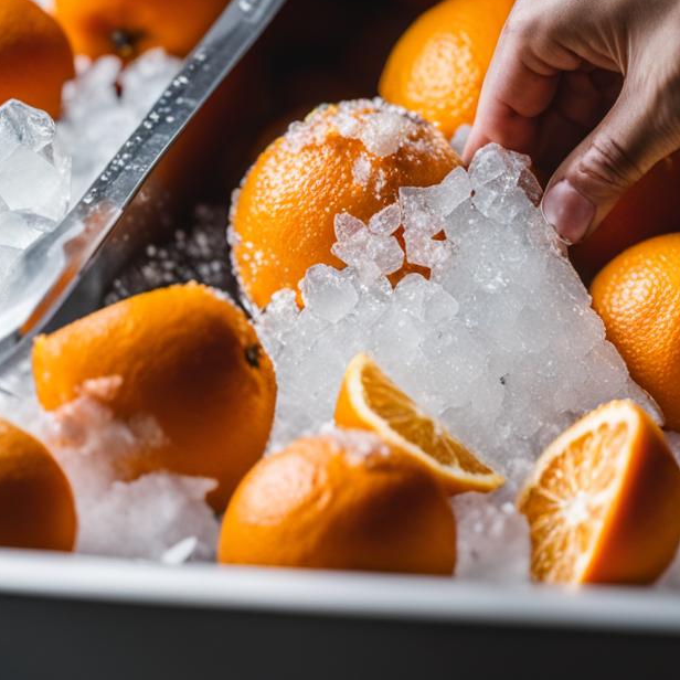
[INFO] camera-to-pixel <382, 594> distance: 0.50 meters
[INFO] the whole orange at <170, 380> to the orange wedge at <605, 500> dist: 0.14 meters
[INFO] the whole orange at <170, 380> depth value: 0.56 meters
